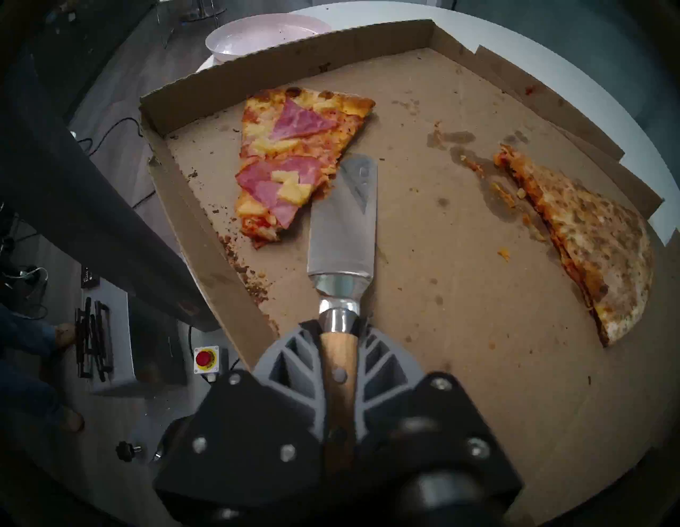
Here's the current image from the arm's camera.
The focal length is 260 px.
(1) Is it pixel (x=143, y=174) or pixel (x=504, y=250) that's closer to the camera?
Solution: Pixel (x=504, y=250)
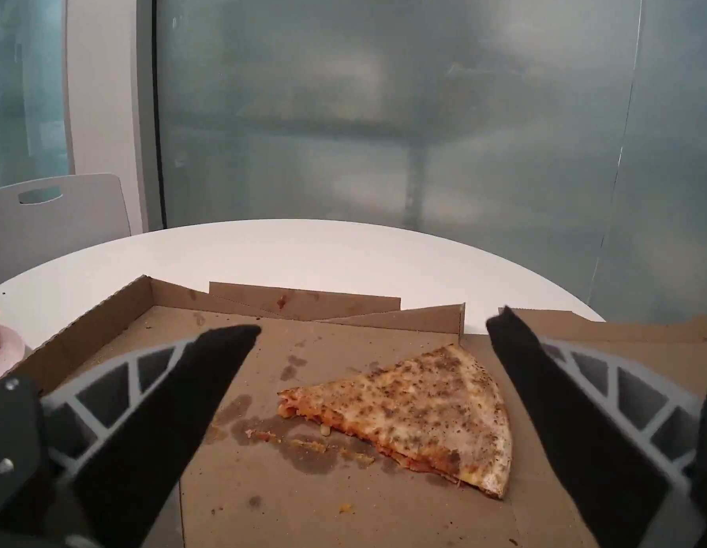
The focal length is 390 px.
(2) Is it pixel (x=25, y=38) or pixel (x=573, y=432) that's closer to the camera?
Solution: Pixel (x=573, y=432)
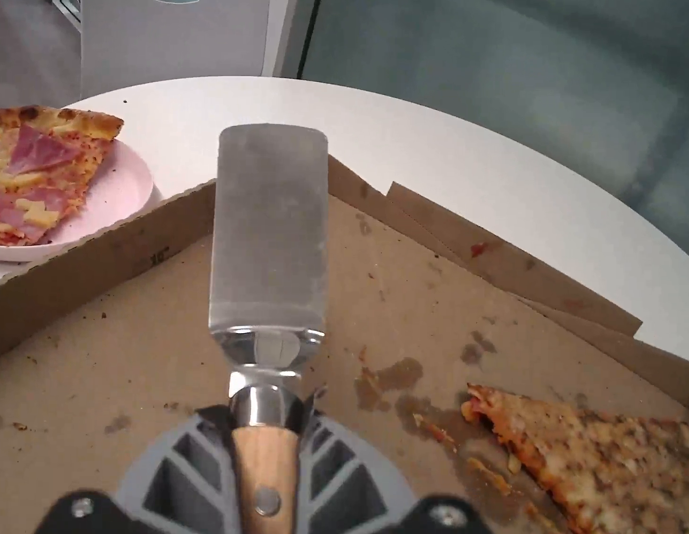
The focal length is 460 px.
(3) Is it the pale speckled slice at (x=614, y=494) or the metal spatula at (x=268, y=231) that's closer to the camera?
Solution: The metal spatula
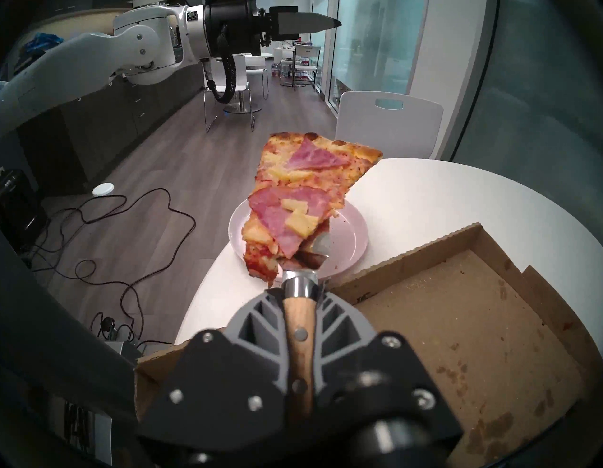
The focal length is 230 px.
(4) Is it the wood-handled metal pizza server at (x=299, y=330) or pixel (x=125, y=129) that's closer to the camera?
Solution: The wood-handled metal pizza server at (x=299, y=330)
